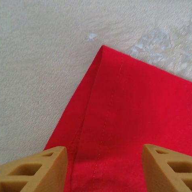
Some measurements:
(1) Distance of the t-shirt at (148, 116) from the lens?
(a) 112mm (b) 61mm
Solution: a
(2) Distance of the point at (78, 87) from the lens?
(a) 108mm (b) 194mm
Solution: a
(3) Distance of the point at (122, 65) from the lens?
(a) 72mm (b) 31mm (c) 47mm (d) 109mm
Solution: d
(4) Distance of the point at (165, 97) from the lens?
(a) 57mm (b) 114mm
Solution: b
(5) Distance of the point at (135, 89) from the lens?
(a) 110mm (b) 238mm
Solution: a
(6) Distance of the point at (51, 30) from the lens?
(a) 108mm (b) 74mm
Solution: a
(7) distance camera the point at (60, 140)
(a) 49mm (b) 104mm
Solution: b
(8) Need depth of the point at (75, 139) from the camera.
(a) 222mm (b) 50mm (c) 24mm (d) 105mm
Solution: d
